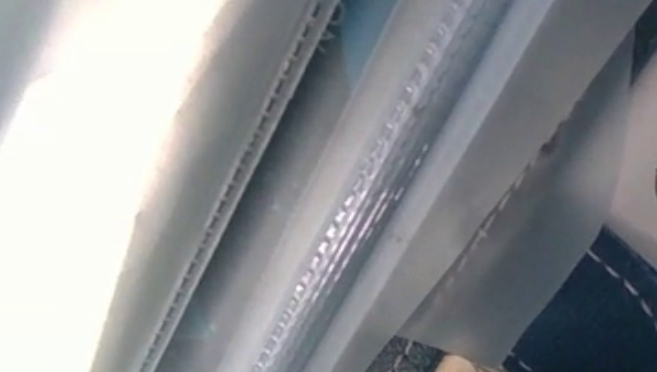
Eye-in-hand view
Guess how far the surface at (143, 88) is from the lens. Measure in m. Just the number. 0.076
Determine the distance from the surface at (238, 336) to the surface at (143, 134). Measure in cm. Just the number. 2.9
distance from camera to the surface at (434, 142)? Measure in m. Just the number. 0.077
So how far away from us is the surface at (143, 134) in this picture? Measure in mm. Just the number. 78
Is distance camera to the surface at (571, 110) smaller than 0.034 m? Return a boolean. false
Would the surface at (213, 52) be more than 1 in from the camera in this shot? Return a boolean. true
